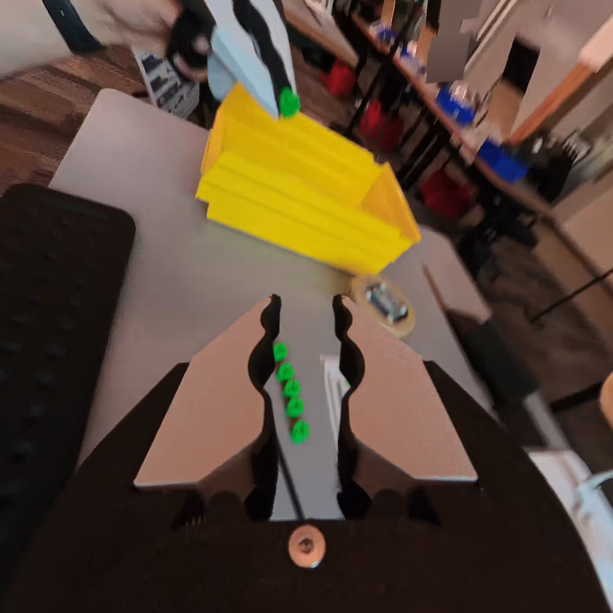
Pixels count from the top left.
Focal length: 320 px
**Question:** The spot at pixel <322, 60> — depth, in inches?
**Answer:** approx. 60.4 inches

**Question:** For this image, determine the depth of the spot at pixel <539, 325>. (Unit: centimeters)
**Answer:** approx. 288.9 centimeters

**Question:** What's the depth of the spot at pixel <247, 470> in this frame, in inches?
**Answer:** approx. 2.7 inches

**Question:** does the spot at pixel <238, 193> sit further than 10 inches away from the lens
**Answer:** yes

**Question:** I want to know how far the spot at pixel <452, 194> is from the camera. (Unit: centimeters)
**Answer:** approx. 315.7 centimeters

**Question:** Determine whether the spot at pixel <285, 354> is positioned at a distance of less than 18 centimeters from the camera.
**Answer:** no

